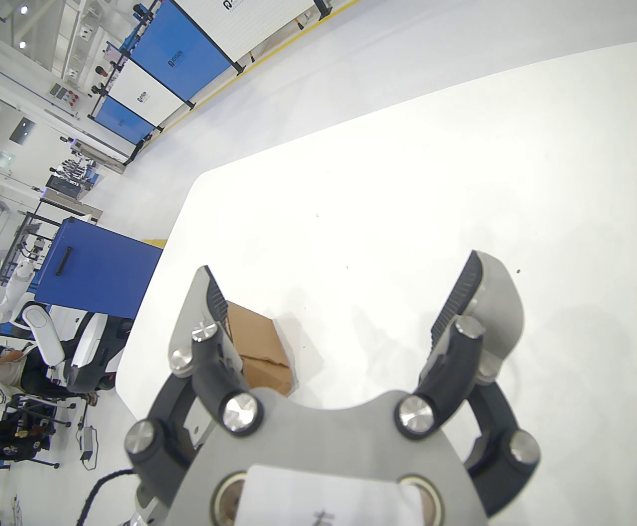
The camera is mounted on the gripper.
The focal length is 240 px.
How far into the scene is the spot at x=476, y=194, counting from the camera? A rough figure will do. 245 mm
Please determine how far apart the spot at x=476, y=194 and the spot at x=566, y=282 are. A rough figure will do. 110 mm
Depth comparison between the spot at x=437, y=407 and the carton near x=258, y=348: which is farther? The carton near x=258, y=348
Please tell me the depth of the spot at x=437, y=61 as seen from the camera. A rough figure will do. 1318 mm
